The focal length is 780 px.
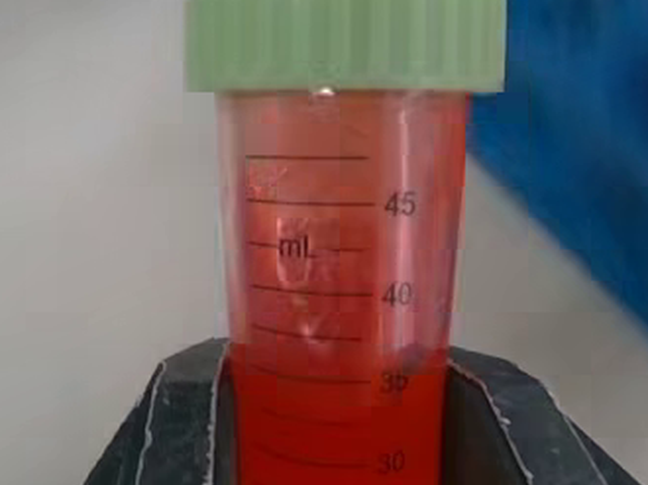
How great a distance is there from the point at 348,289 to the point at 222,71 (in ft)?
0.082

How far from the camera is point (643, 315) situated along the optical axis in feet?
0.637

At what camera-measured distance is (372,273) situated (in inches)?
3.06

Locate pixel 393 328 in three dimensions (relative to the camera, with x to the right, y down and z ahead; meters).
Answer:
(0.007, 0.009, 0.079)

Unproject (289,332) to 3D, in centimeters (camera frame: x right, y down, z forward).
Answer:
(-0.4, 0.9, 8.1)

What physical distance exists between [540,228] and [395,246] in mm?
136

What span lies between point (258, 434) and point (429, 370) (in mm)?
20

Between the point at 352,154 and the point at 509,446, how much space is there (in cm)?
3.1

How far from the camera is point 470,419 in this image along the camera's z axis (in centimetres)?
8.2

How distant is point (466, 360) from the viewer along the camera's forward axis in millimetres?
89

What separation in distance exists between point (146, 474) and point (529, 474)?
0.108 ft

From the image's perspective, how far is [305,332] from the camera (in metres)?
0.080

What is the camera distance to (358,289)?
7.8cm

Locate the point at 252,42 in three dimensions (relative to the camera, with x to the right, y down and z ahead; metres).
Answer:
(-0.007, -0.019, 0.075)

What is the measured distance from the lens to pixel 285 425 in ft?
0.270

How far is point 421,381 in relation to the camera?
0.270 ft

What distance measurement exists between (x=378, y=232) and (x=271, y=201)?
1.1cm

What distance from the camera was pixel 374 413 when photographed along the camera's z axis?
0.264 feet
